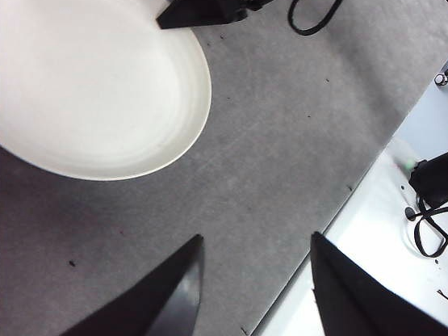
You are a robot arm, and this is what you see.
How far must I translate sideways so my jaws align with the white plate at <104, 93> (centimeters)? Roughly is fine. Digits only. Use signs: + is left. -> +13
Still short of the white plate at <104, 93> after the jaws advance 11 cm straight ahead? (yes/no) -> yes
